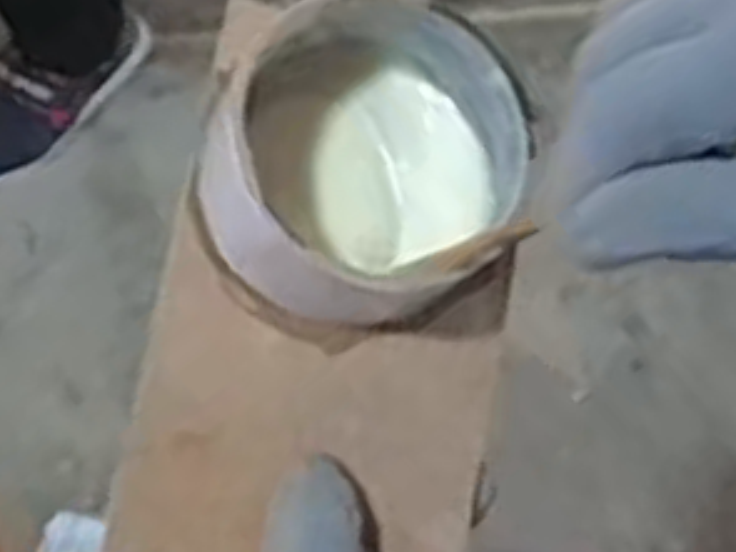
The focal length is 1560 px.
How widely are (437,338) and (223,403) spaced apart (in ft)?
0.21

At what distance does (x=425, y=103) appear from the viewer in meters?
0.45

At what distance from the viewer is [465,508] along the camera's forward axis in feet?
1.43

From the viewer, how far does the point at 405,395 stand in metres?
0.44

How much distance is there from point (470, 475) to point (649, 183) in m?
0.14

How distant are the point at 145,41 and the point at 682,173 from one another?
1321mm

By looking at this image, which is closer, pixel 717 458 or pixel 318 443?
pixel 318 443

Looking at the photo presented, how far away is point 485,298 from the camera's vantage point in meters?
0.46

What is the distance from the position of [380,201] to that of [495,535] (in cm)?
99.2

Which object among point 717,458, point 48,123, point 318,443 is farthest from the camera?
point 48,123

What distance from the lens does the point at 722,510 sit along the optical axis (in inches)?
55.10

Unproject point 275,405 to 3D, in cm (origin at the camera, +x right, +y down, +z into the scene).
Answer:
(-2.5, 3.5, 43.3)

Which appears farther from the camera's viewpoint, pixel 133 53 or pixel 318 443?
pixel 133 53

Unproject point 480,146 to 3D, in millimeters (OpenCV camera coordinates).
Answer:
(32, -37, 448)

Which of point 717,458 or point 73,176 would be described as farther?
point 73,176

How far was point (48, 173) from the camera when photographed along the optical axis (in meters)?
1.55

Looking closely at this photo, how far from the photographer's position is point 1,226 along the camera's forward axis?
1546 millimetres

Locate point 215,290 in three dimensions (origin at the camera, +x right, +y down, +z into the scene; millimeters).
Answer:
(-41, 4, 436)

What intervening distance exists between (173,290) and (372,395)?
62 millimetres

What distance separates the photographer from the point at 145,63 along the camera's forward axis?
1591 millimetres

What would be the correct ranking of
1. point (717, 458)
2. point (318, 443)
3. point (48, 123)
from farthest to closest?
point (48, 123)
point (717, 458)
point (318, 443)

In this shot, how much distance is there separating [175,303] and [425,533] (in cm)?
9.3

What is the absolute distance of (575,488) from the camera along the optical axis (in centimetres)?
140.5
